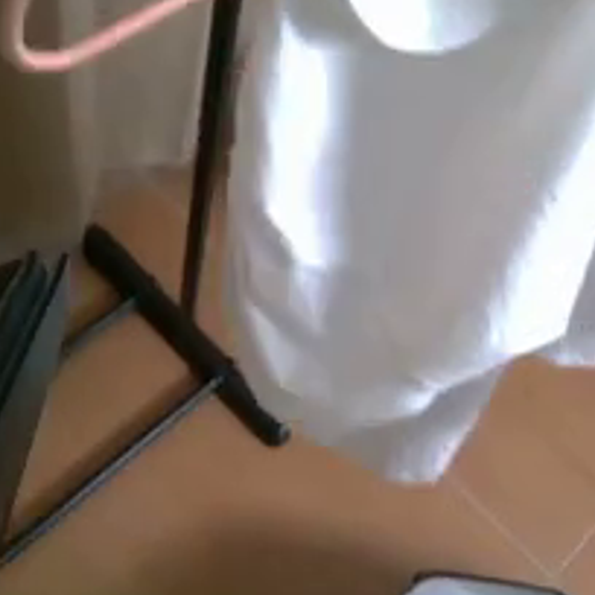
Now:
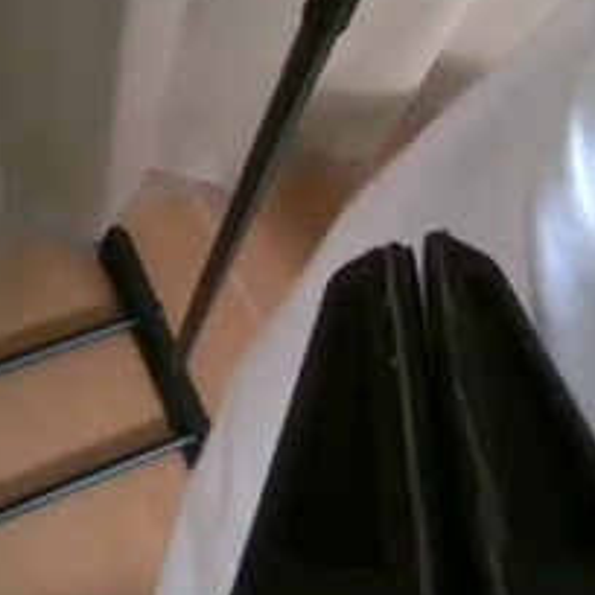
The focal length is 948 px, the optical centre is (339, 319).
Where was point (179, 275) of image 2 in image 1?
[162, 252]
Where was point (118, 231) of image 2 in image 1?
[94, 229]
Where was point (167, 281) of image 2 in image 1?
[152, 258]
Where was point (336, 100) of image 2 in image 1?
[240, 46]
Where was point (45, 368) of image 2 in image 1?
[75, 365]
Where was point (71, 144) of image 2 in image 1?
[36, 147]
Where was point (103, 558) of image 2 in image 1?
[188, 503]
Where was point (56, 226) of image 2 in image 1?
[40, 239]
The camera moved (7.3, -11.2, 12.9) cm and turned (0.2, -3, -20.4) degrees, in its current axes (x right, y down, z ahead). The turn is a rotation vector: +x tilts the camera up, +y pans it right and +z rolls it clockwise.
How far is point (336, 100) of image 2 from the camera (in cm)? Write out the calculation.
Same point in image 1: (240, 46)
Lens distortion: small
With the camera's turn undone = (240, 46) rotated by (-0.2, 3, 20.4) degrees = (389, 41)
Parallax in y = 41 - 100 = -59 px
Pixels from centre = 41 - 319 = -278 px
Depth = (focal length * move down - pixels from centre * move ahead) / parallax = (948 * (-11.2) - (-278) * 12.9) / (-59) = (-10617.6 - (-3586.2)) / (-59) = -7031.4 / (-59) = 119.2 cm
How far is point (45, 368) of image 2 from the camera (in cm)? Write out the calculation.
Same point in image 1: (75, 365)
Lens distortion: small
With the camera's turn undone = (75, 365) rotated by (-0.2, 3, 20.4) degrees = (127, 283)
Parallax in y = 283 - 368 = -85 px
Pixels from centre = 283 - 319 = -36 px
Depth = (focal length * move down - pixels from centre * move ahead) / parallax = (948 * (-11.2) - (-36) * 12.9) / (-85) = (-10617.6 - (-464.4)) / (-85) = -10153.2 / (-85) = 119.4 cm
